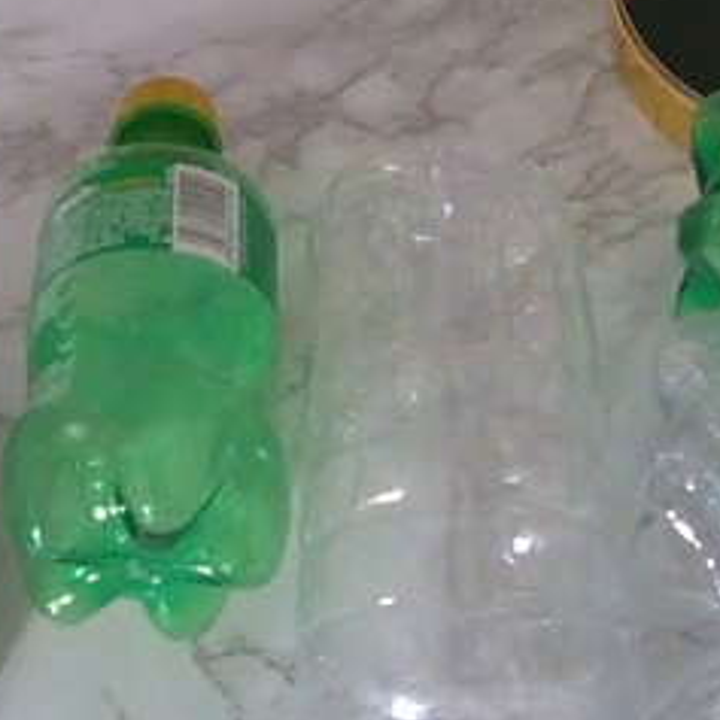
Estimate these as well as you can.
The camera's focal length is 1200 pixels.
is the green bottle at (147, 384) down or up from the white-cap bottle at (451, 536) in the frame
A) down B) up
B) up
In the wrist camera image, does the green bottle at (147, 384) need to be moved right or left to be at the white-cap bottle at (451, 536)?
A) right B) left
A) right
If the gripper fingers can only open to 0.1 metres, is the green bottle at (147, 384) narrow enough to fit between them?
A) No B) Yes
B) Yes
